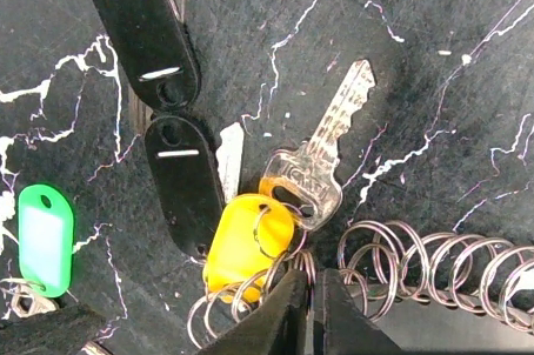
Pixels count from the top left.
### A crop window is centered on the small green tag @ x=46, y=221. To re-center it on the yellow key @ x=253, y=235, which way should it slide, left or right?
right

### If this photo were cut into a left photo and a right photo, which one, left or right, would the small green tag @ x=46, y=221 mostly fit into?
left

